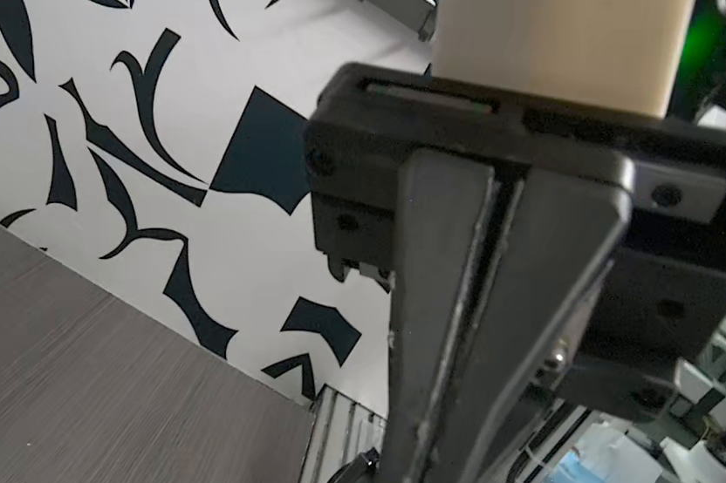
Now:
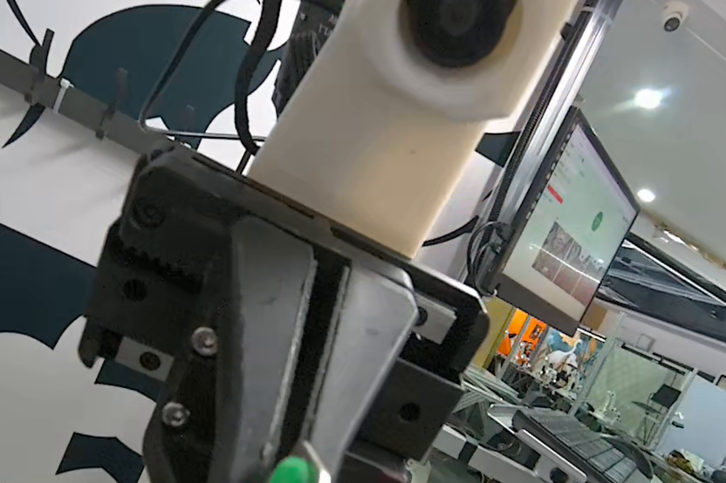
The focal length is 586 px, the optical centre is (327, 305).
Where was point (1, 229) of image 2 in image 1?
[256, 92]
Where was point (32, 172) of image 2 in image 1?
[291, 34]
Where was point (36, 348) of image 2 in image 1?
[275, 211]
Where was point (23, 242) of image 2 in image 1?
[275, 107]
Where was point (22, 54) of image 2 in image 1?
out of view
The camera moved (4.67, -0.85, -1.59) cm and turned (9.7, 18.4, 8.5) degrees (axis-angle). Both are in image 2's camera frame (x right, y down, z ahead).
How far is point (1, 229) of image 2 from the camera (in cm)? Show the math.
Same point in image 1: (256, 92)
Lens distortion: small, but non-square pixels can throw off triangulation
Estimated depth: about 67.0 cm
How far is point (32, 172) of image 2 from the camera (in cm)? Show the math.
Same point in image 1: (291, 34)
Lens distortion: small, but non-square pixels can throw off triangulation
Estimated depth: about 66.4 cm
